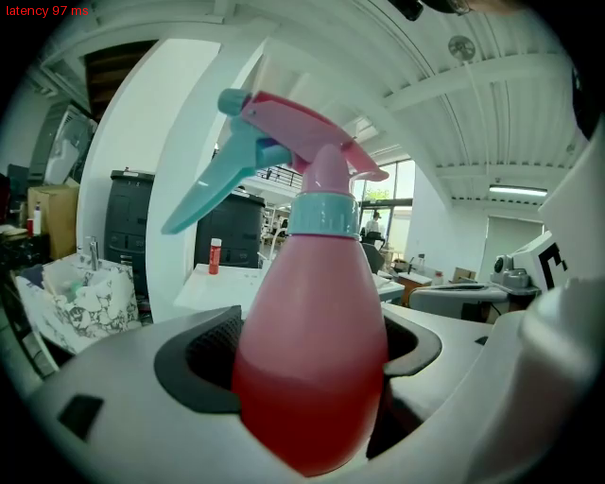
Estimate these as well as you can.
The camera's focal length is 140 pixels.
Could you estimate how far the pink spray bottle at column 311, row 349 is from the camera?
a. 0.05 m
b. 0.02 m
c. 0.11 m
a.

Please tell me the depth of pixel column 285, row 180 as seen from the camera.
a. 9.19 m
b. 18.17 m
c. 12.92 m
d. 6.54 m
d.

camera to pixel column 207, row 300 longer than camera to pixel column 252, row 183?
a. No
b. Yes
a.

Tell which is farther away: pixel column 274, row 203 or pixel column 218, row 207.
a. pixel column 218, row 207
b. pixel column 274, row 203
b.

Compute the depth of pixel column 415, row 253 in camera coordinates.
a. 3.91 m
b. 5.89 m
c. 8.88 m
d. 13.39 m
a.

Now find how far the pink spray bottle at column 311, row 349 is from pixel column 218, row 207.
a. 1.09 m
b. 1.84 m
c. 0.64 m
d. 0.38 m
a.

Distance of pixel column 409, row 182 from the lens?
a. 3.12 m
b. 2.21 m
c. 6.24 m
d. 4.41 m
d.

